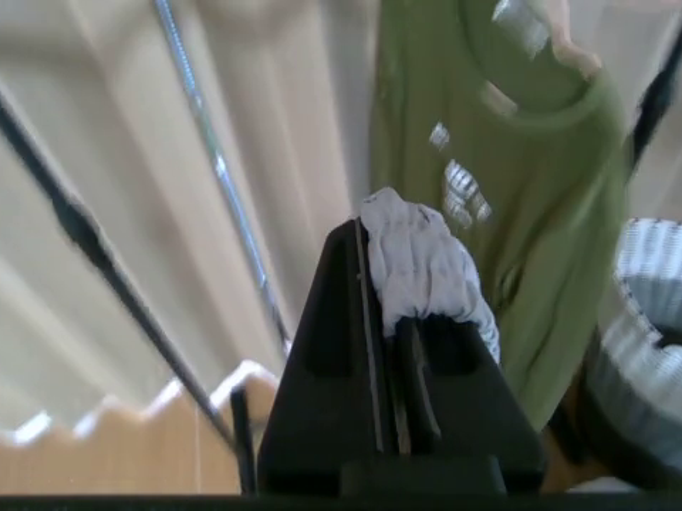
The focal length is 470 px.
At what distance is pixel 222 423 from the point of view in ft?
3.053

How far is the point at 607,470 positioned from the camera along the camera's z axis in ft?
3.378

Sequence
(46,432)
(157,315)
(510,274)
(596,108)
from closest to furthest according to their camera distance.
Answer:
(596,108), (510,274), (157,315), (46,432)

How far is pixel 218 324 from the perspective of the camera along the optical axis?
44.02 inches

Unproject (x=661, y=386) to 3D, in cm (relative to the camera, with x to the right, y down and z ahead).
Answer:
(54.0, 22.2, 78.0)

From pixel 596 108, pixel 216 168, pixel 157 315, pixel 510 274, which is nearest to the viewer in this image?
pixel 596 108

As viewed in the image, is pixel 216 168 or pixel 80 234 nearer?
pixel 80 234

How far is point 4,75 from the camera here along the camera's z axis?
568mm

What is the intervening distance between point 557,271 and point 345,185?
1.535 feet

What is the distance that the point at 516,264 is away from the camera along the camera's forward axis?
1.574 ft

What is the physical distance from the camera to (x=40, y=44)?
0.577 m

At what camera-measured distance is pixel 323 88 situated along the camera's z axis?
688 mm

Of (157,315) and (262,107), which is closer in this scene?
(262,107)

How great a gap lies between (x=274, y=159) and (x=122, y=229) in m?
0.289

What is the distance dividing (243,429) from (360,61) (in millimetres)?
932

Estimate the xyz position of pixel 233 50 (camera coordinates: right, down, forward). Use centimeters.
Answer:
(-14.8, -28.2, 63.2)

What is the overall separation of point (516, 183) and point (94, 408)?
127.2 cm

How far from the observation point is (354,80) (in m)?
0.704

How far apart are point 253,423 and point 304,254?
0.511 metres

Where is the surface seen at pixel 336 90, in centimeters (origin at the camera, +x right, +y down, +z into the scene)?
(-0.8, -24.7, 68.8)

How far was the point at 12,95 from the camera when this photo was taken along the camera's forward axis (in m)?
0.583

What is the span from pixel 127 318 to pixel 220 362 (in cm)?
27.9
